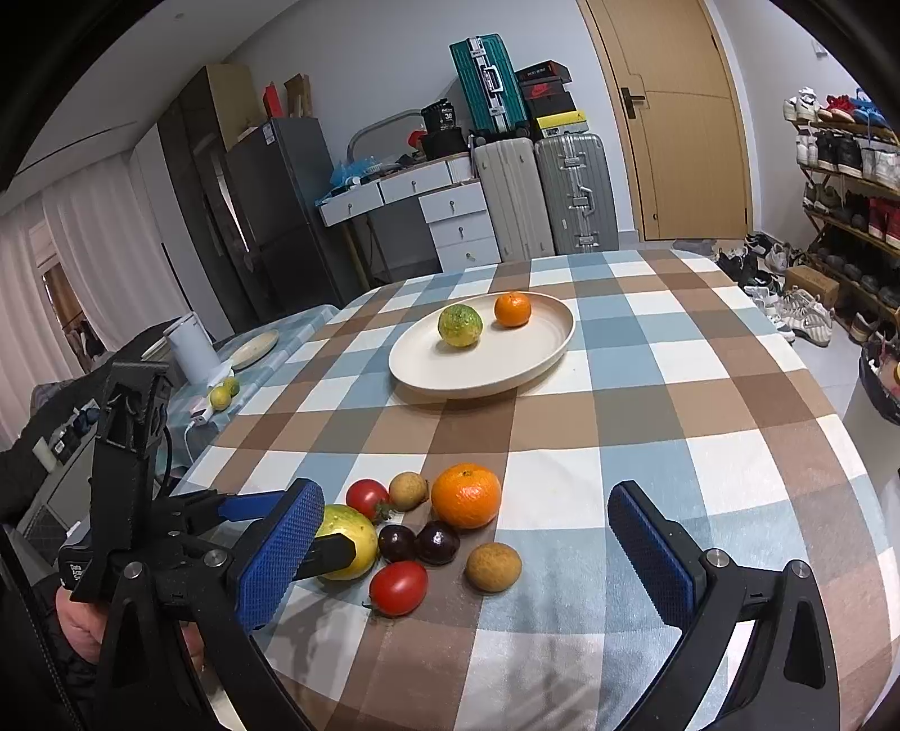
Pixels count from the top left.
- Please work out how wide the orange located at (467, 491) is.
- 1.6 inches.
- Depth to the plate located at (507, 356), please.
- 13.8 inches.
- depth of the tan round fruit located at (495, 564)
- 6.2 inches.
